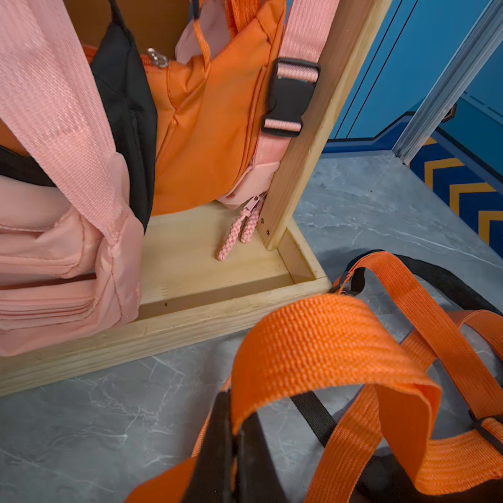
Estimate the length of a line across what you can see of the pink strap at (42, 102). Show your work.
Actual span ≈ 5.4 cm
Edges: (8, 127), (90, 69)
Span in the image = sqrt((90 - 8)^2 + (127 - 69)^2) = 100 px
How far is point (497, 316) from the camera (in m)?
0.388
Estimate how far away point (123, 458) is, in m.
0.242
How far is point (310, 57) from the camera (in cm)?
24.8
